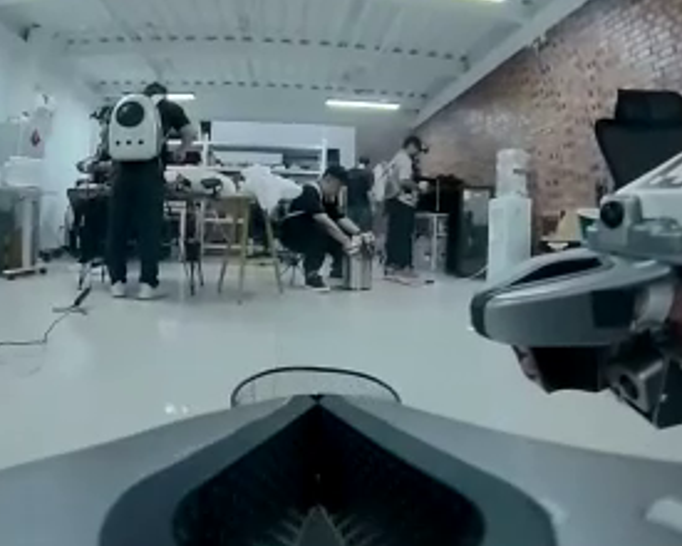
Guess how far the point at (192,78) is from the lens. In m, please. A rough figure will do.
4.97
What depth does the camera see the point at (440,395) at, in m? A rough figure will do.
1.14
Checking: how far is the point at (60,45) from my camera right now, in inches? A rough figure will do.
146
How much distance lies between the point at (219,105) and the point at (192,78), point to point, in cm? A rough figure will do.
61
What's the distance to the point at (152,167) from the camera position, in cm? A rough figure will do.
217
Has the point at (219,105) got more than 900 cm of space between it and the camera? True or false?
false
